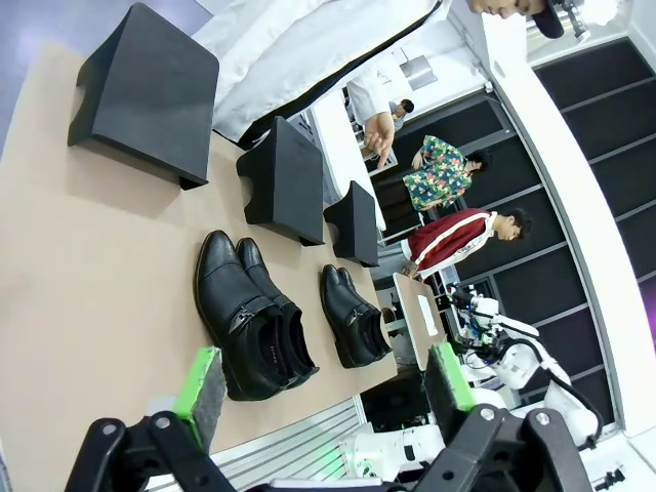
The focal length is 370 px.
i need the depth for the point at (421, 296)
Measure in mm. 2600mm
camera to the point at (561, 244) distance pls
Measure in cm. 409cm
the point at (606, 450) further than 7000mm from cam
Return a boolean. false
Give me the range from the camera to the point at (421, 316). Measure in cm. 238cm
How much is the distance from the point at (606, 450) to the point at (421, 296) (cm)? 322cm
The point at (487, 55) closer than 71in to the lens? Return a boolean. false
